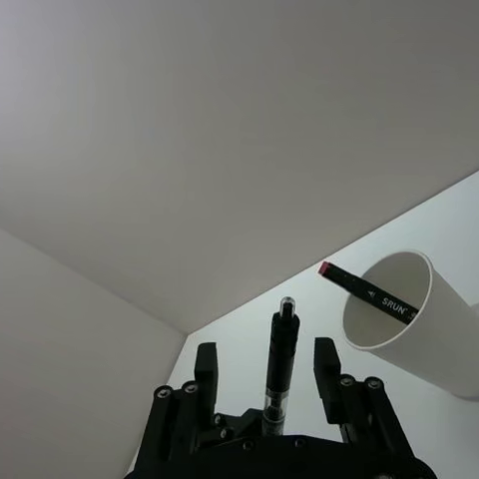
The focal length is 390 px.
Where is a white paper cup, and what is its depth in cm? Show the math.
Position in the image: (448, 346)
Endpoints: (410, 371), (449, 286)
Size in the image = √((449 - 410)² + (371 - 286)²) = 94 px
Actual size ≈ 7.0 cm
Depth = focal length × actual size / size in the image = 390 × 7.0 / 94 = 29.0 cm
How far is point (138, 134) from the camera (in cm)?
58.3
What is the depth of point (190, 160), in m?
0.593
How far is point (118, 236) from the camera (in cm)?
79.0
